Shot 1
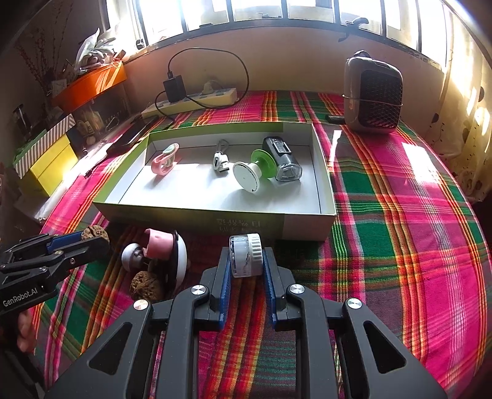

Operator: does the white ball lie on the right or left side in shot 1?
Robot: left
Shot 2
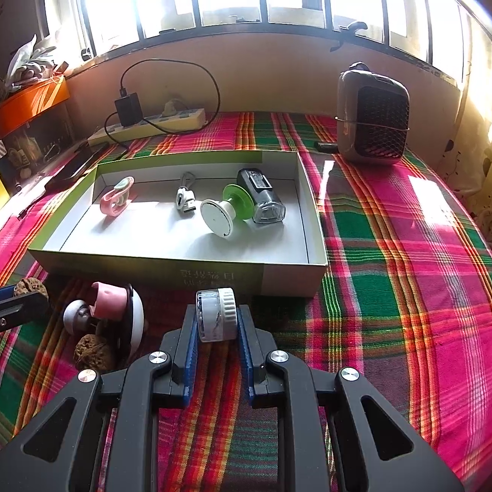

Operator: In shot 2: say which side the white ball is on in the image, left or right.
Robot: left
